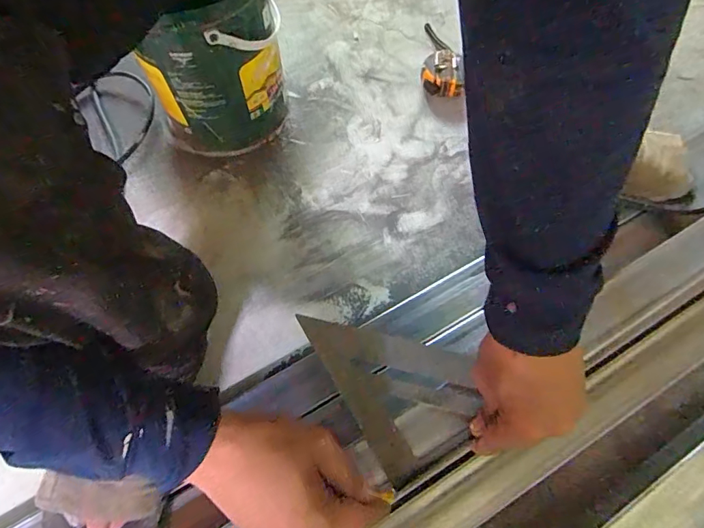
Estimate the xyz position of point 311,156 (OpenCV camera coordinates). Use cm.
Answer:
(-5.5, -14.5, 60.2)

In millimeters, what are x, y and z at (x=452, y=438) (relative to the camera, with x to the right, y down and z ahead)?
(87, 151, 386)

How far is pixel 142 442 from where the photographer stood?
0.27 meters

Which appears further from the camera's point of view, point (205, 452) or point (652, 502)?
point (652, 502)

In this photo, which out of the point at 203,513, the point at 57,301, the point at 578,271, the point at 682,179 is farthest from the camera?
the point at 682,179

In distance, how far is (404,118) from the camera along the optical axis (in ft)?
2.07

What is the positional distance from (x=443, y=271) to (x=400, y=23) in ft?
1.41

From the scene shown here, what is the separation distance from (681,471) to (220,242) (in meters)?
0.53

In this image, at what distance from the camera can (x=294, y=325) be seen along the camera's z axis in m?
0.51

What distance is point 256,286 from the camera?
0.53m

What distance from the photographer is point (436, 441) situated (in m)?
0.39

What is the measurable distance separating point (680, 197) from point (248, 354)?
0.53 m

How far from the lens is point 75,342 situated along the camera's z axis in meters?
0.27

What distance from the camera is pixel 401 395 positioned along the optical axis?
0.41 meters

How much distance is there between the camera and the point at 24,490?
0.45 metres

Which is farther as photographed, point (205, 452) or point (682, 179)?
point (682, 179)

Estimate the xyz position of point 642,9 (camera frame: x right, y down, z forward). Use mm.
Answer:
(149, -131, 230)

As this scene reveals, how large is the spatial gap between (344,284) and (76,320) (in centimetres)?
29.9

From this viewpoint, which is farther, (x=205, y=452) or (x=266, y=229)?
(x=266, y=229)

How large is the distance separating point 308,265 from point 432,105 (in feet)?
0.98

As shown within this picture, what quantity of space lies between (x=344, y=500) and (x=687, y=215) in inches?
19.35

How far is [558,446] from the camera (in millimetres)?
424

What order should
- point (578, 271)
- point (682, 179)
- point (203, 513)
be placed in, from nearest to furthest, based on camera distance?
point (578, 271) < point (203, 513) < point (682, 179)
